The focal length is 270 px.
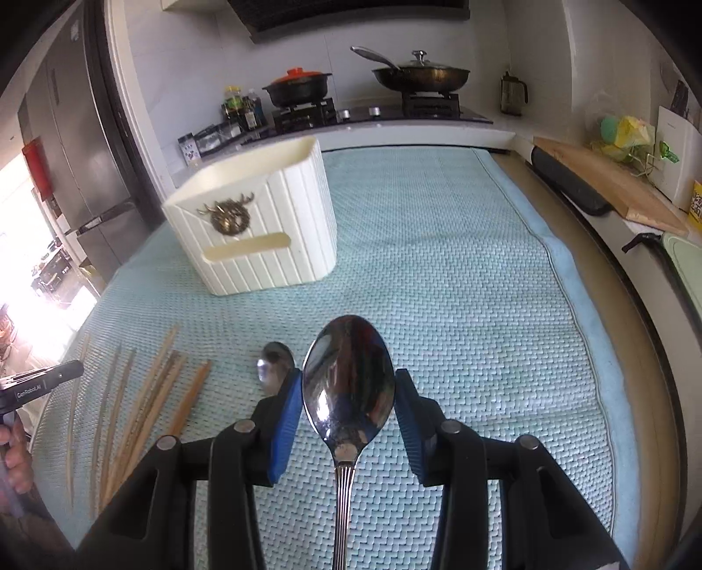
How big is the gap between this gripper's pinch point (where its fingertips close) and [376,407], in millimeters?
30

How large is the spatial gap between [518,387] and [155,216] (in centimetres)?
106.0

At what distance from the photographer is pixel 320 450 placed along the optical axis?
163 millimetres

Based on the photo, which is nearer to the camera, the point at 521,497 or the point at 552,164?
the point at 521,497

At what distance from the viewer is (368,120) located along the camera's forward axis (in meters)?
0.608

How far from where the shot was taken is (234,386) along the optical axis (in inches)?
8.18

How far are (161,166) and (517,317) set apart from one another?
0.976m

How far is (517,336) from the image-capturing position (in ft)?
0.637

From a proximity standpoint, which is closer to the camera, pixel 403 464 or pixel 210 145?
pixel 403 464

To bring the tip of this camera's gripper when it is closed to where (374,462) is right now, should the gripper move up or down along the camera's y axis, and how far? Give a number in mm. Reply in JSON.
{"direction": "down", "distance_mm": 67}

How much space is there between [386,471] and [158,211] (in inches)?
38.90

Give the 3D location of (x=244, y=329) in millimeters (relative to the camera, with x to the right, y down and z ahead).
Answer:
(-99, 26, 247)

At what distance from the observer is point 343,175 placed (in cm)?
47.8

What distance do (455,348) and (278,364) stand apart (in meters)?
0.138

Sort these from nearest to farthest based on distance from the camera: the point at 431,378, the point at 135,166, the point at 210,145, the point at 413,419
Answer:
the point at 413,419 < the point at 431,378 < the point at 135,166 < the point at 210,145

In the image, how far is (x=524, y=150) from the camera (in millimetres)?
432

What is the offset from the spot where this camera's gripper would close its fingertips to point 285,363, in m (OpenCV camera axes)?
(-0.046, 0.008, 0.063)

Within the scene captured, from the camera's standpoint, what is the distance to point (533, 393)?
0.520 ft

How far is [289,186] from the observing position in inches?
7.88

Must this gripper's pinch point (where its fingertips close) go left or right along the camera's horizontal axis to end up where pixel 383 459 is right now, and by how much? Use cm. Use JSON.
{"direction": "right", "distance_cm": 2.3}

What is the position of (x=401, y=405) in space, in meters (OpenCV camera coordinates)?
(0.021, 0.039, 0.097)

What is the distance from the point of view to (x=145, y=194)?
67.5 centimetres

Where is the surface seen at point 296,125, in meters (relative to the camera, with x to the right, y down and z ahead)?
(-0.167, -0.591, 0.741)

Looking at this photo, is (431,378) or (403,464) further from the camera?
(431,378)

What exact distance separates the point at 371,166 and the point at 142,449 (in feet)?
1.891

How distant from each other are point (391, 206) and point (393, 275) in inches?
5.93

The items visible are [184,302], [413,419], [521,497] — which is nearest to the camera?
[521,497]
